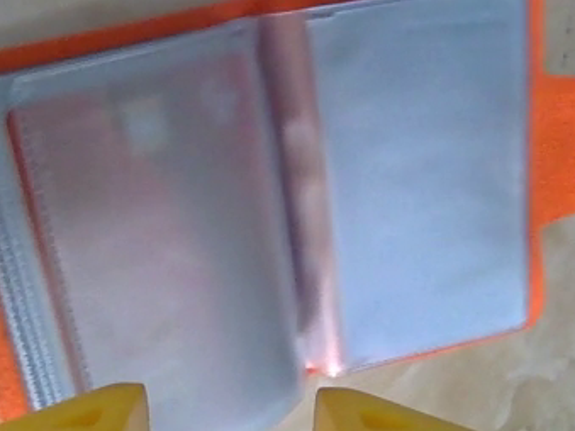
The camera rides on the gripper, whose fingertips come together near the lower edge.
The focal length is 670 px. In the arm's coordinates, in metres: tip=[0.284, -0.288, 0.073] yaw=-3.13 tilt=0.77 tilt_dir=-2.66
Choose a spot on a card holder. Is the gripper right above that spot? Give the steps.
Card holder: at (407, 151)
Where the gripper would land: (75, 327)
Offset right in the picture ~ 0.078 m
Offset up in the picture ~ 0.030 m
Picture right, in the arm's axes = (cos(yaw), sin(yaw)) = (cos(-3.13), sin(-3.13)) = (-1.000, -0.012)
Picture up, in the arm's axes = (-sin(yaw), cos(yaw)) = (0.012, -1.000)
Move = offset right * picture right + offset up * picture up = 0.078 * (-1.000, -0.012) + 0.030 * (0.012, -1.000) = (-0.078, -0.031) m
New position = tip + move = (0.284, -0.288) + (-0.078, -0.031) = (0.206, -0.319) m
Distance to move = sqrt((-0.078)**2 + (-0.031)**2) = 0.084 m
Lined up (within 0.02 m)? 0.084 >= 0.02, so no
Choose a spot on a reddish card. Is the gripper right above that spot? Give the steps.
Reddish card: at (153, 255)
Where the gripper would land: (75, 327)
Offset right in the picture ~ 0.017 m
Offset up in the picture ~ 0.012 m
Picture right, in the arm's axes = (cos(yaw), sin(yaw)) = (cos(-3.13), sin(-3.13)) = (-1.000, -0.012)
Picture up, in the arm's axes = (-sin(yaw), cos(yaw)) = (0.012, -1.000)
Move = offset right * picture right + offset up * picture up = 0.017 * (-1.000, -0.012) + 0.012 * (0.012, -1.000) = (-0.017, -0.012) m
New position = tip + move = (0.284, -0.288) + (-0.017, -0.012) = (0.267, -0.300) m
Distance to move = sqrt((-0.017)**2 + (-0.012)**2) = 0.021 m
Lined up (within 0.02 m)? 0.021 >= 0.02, so no
